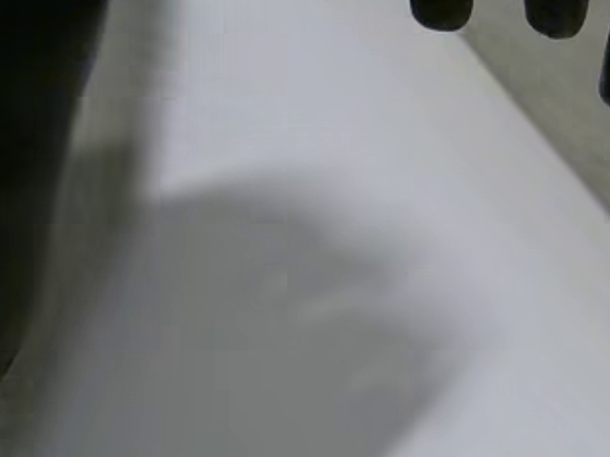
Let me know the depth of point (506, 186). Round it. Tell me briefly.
From the viewpoint of this photo, point (506, 186) is 42 centimetres away.

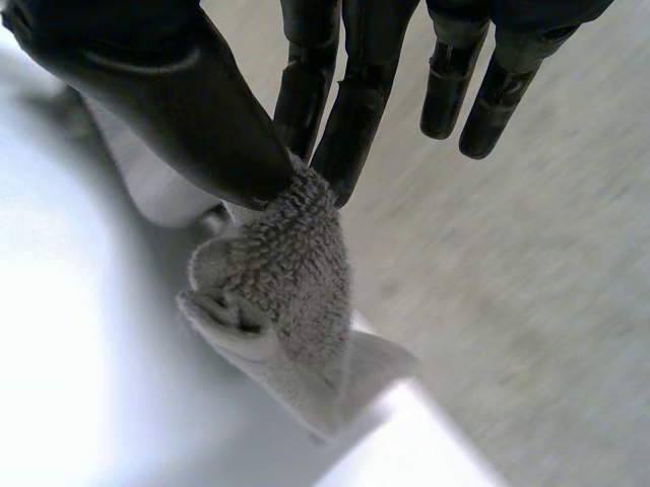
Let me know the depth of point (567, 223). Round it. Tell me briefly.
From the viewpoint of this photo, point (567, 223) is 51 centimetres away.

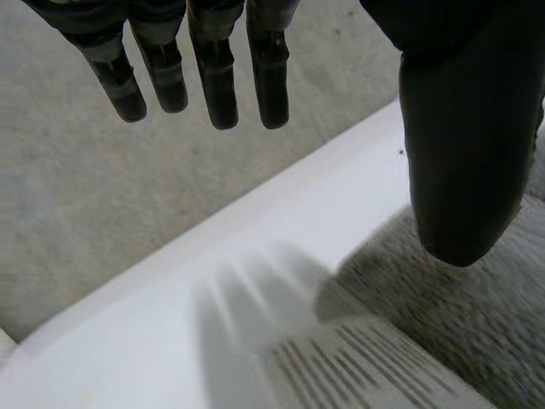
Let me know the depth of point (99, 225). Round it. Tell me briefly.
From the viewpoint of this photo, point (99, 225) is 49 centimetres away.

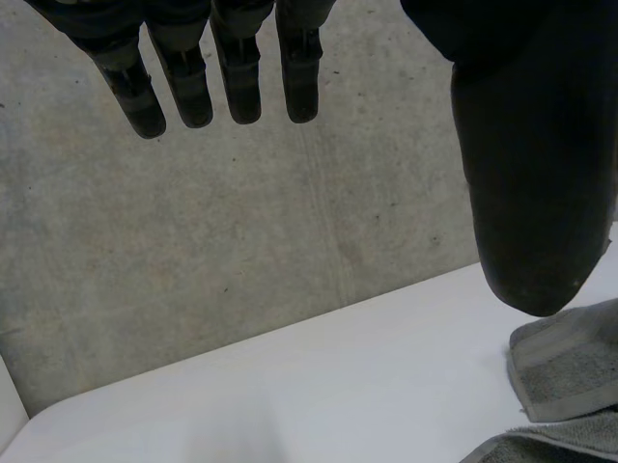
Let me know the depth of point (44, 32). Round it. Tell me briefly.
From the viewpoint of this photo, point (44, 32) is 56 centimetres away.

